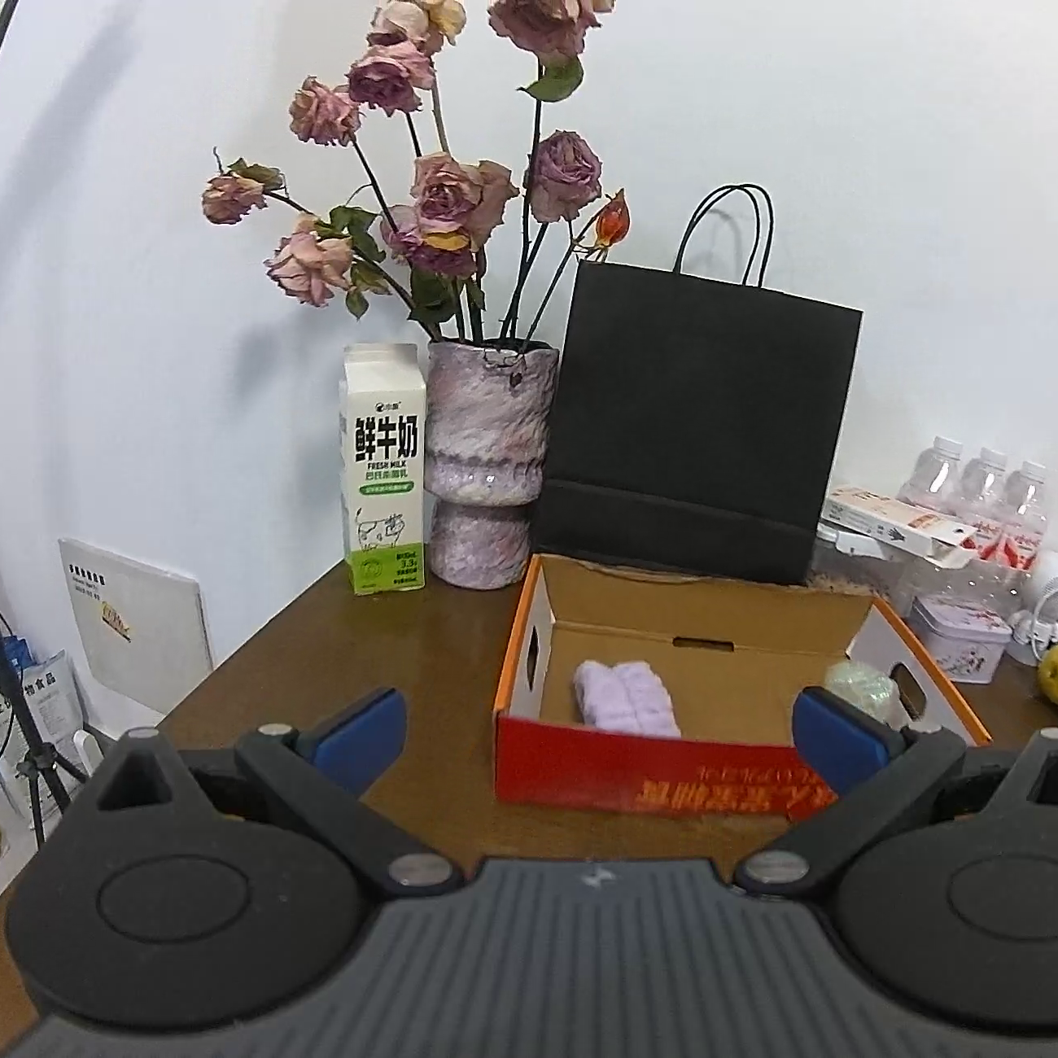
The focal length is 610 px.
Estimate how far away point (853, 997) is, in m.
0.038
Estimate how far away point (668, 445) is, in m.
0.524
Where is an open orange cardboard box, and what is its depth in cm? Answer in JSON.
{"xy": [661, 774], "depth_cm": 33.0}
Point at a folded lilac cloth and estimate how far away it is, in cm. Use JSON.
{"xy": [626, 698], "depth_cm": 38.6}
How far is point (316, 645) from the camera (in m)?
0.463
